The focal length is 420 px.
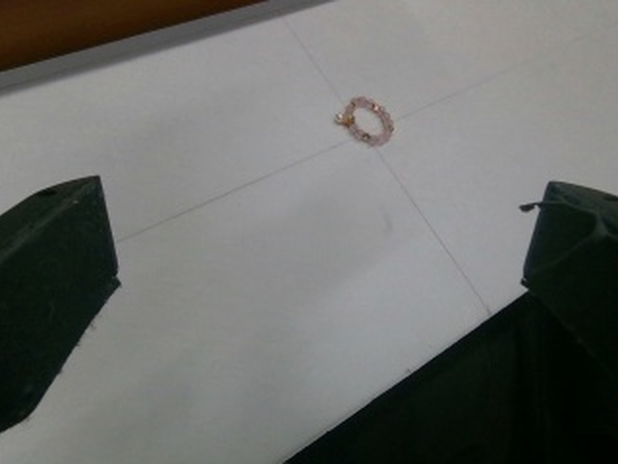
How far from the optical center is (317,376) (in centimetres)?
16.8

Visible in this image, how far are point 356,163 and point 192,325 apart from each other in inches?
4.32

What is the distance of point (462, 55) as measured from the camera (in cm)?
25.6

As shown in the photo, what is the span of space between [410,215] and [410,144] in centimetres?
4.2

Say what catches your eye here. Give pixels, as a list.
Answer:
- ring (367, 120)

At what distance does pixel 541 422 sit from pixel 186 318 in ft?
0.51

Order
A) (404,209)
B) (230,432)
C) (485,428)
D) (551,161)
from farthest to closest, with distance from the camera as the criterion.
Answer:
(551,161) → (404,209) → (485,428) → (230,432)

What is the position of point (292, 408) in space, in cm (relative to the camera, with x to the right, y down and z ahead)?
(-0.6, 6.8, 16.1)

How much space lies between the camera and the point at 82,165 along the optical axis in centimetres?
17.9

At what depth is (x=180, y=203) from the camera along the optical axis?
182mm

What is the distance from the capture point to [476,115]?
0.786ft

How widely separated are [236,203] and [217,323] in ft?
0.18

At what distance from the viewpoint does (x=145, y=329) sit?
160 millimetres

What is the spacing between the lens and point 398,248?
19.7cm

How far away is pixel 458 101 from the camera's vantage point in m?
0.24

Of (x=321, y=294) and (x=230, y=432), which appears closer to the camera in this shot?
(x=230, y=432)

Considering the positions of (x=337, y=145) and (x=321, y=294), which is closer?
(x=321, y=294)

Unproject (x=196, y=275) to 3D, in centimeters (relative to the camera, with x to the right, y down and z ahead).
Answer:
(-4.7, 1.8, 17.2)
